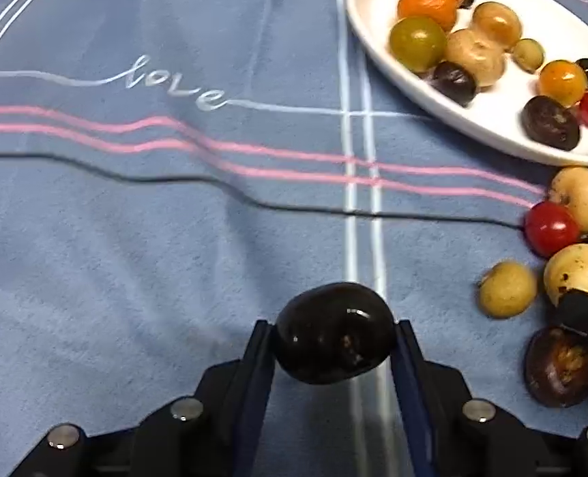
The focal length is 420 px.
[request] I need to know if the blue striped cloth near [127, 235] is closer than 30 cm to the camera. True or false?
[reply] True.
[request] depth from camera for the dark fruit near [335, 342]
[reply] 10.9 cm.
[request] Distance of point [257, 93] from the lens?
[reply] 24.7 cm.
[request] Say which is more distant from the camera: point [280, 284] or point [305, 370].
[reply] Point [280, 284].
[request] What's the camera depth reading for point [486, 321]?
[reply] 19.0 cm.
